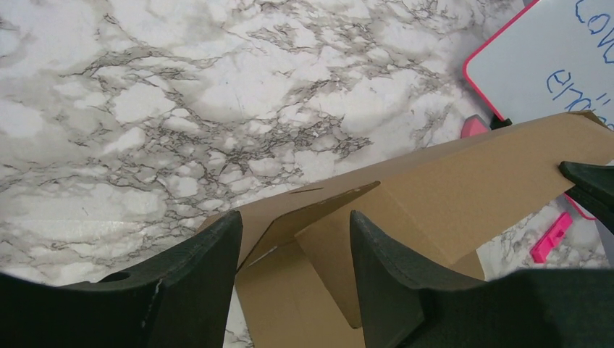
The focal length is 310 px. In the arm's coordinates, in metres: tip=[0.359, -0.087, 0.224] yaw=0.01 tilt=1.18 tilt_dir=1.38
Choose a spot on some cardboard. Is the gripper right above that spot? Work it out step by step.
Cardboard: pixel (444, 196)
Spot straight below the gripper: (215, 242)
Gap right in the picture ≈ 0.094 m
Gap up in the picture ≈ 0.017 m
Picture right, in the arm's axes = (cos(yaw), sin(yaw)) = (cos(0.01), sin(0.01)) = (1.000, 0.010)
Picture up, in the arm's axes = (-sin(yaw), cos(yaw)) = (-0.010, 1.000)
Move = gap right × picture right + gap up × picture up = 0.094 × (1.000, 0.010) + 0.017 × (-0.010, 1.000) = (0.094, 0.018) m
Goal = tip + move = (0.359, -0.087) + (0.094, 0.018) = (0.453, -0.069) m
Length of the move = √(0.094² + 0.018²) = 0.096 m
Lined up (within 0.02 m)? 0.096 ≥ 0.02, so no
